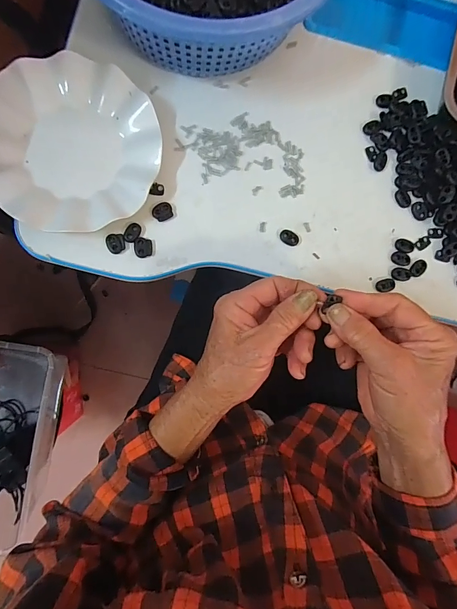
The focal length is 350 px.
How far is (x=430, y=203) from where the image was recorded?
40.4 centimetres

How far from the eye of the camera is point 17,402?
0.640 m

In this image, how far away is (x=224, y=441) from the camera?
1.327ft

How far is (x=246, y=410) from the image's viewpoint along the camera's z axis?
1.368 ft

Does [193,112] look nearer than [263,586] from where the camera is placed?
No

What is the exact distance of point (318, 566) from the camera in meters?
0.268

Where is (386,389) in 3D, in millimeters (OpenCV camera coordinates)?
(110, 60, 248)

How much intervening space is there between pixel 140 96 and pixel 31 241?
0.626 feet

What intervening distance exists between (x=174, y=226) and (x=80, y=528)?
0.976 feet

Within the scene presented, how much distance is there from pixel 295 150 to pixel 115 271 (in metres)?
0.244

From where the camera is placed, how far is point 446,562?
0.289 meters

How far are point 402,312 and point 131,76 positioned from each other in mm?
369

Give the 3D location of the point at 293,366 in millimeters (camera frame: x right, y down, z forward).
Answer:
(52, 49, 279)

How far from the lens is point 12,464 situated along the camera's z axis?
558 millimetres

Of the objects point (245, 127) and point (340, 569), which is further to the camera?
point (245, 127)

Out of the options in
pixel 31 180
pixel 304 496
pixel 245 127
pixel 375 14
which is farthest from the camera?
pixel 375 14

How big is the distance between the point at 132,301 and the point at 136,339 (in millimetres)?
119

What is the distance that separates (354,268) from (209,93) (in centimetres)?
25.8

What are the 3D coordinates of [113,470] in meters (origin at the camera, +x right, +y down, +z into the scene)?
(-0.104, 0.150, 0.311)

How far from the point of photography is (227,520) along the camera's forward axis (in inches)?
12.38

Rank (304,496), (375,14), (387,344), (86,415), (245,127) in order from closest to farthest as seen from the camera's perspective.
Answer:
(387,344)
(304,496)
(245,127)
(375,14)
(86,415)

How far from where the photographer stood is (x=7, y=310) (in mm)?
1063
